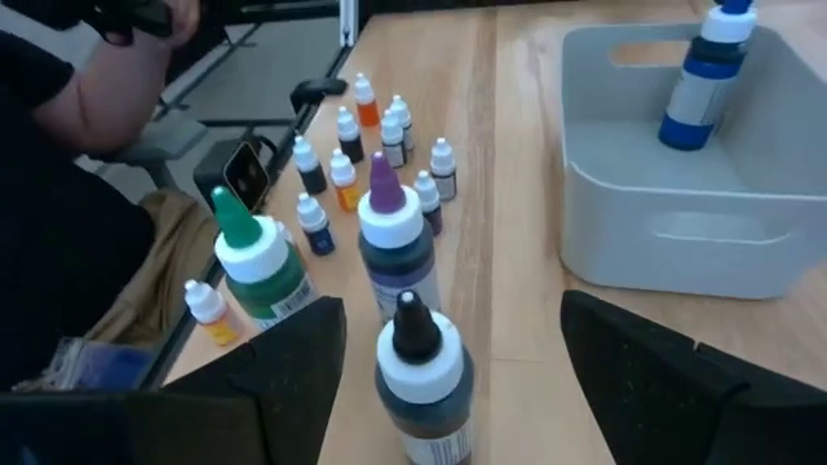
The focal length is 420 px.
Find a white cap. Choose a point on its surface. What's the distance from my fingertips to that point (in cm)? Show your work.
Where the fingertips would meet: at (456, 306), depth ≈ 10.9 cm
White cap: at (443, 163), depth ≈ 29.7 cm
Ahead = object depth − fingertip depth = 29.7 − 10.9 = 18.8 cm
Right of the fingertips ≈ 1.0 cm
Down from the fingertips ≈ -6.9 cm
Straight-line distance = √(ahead² + right² + down²) = √(18.8² + 1.0² + (-6.9)²) = 20.1 cm
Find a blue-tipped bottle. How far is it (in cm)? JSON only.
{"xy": [716, 53], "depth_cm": 27.1}
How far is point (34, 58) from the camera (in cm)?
53.9
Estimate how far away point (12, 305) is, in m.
0.45
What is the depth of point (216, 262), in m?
0.30
